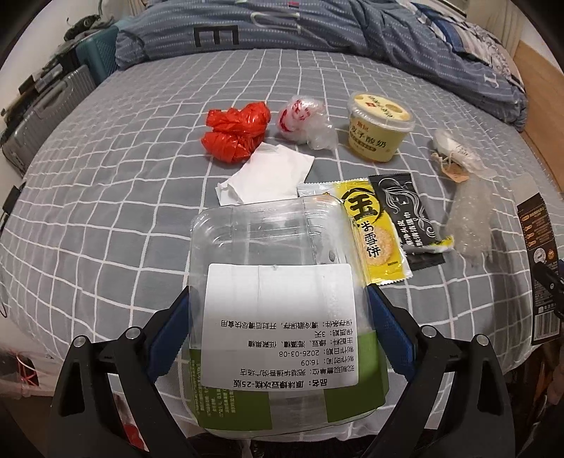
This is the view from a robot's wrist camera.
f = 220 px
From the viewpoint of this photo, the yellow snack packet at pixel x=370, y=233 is 18.4 cm away.
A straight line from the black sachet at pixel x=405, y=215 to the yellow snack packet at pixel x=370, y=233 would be 6.2 cm long.
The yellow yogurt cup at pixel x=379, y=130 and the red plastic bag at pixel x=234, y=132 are 15.4 cm apart.
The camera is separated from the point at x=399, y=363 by 6.4 cm.
